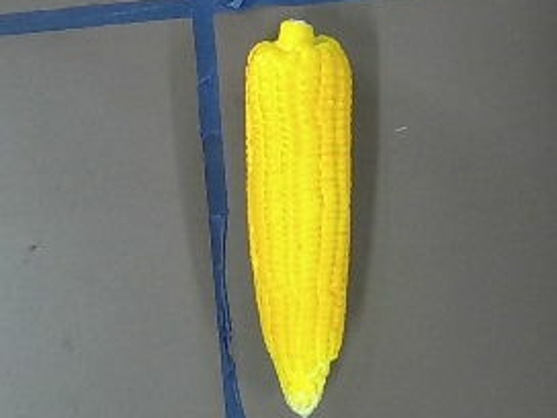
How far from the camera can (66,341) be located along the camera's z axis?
47.7 centimetres

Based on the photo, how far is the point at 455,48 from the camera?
0.463 metres

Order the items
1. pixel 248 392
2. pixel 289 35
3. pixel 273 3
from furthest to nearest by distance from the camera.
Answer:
pixel 248 392
pixel 273 3
pixel 289 35

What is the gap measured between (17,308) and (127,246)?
0.065m

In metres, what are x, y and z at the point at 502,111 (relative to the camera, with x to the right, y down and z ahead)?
(0.108, -0.047, 0.471)

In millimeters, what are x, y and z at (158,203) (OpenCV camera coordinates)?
(-59, -3, 466)

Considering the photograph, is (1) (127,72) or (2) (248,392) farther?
(2) (248,392)

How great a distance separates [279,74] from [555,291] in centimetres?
19.0

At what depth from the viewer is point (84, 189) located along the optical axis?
461 mm

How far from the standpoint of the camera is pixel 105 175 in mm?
460

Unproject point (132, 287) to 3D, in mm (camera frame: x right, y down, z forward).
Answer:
(-74, 40, 474)

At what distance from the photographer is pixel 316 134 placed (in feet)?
1.369

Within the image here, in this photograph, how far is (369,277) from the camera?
48.4 centimetres

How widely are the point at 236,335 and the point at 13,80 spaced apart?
16.8cm

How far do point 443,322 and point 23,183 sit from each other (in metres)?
0.222

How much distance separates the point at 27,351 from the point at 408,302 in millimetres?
195

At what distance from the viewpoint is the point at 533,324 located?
0.497 m

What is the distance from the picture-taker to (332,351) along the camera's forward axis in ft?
1.491

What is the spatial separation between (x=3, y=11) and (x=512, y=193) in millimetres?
263

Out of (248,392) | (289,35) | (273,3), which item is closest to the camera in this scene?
(289,35)

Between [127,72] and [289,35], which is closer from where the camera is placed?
[289,35]

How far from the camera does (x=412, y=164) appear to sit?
473mm

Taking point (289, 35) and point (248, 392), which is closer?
point (289, 35)
